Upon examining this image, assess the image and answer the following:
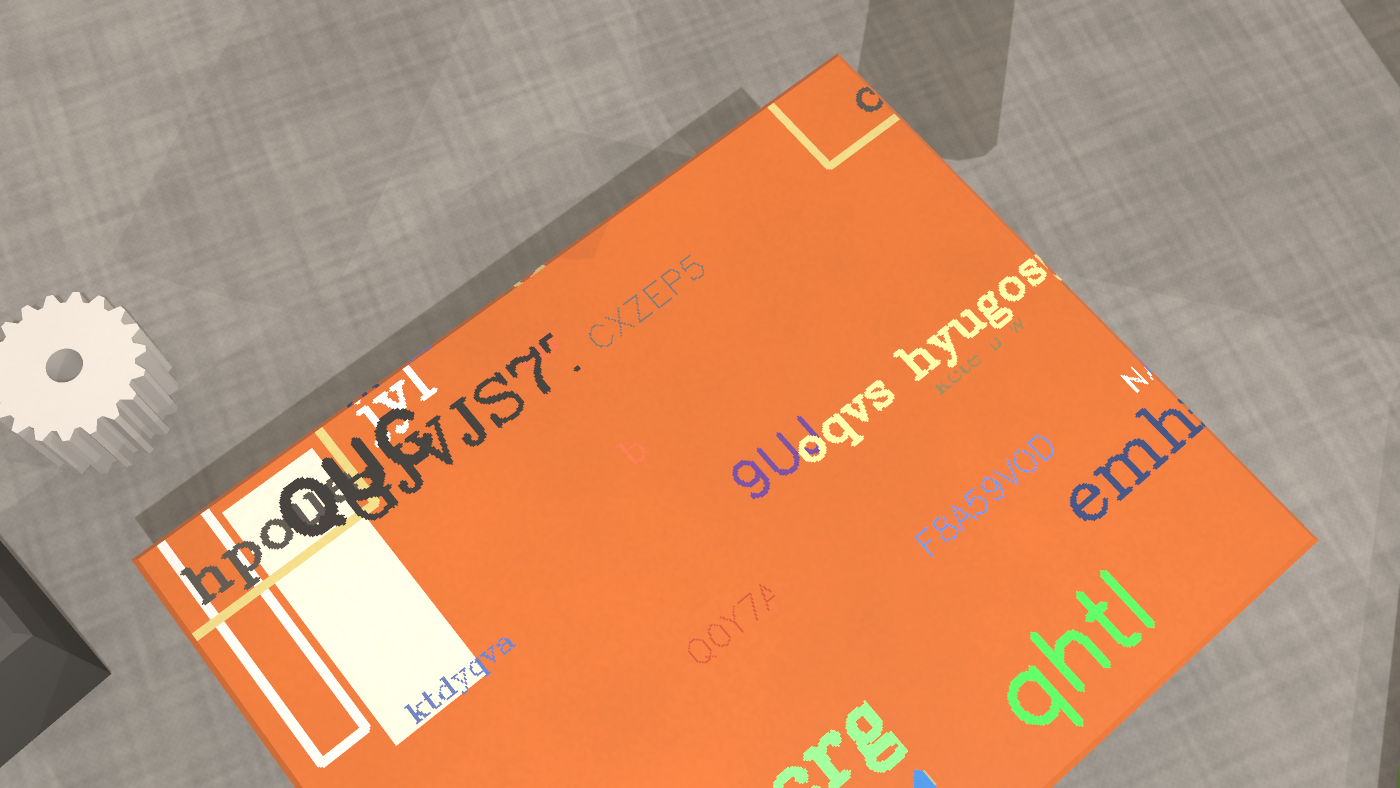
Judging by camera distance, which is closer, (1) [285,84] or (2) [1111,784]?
(2) [1111,784]

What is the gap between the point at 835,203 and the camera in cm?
20.5

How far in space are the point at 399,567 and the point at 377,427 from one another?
19 mm

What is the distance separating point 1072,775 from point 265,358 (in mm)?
141

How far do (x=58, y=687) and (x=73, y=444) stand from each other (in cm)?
3.5

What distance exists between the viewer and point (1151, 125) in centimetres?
25.7

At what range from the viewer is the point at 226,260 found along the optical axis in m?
0.242

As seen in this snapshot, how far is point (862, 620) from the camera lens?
18.4 cm

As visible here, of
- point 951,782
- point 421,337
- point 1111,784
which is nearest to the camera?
point 951,782

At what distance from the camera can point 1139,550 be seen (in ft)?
0.619

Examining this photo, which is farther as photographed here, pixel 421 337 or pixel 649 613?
pixel 421 337

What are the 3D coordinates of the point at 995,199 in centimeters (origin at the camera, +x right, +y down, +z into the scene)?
(5.0, -3.3, 25.1)

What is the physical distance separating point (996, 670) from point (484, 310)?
0.267 ft

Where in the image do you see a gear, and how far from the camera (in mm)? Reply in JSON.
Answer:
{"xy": [83, 383], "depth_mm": 217}

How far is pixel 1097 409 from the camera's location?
195mm

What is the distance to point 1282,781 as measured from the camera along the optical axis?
218 mm

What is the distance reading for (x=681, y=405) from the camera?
0.194m

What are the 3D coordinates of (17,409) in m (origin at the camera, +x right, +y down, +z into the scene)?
(-0.100, 0.002, 0.215)
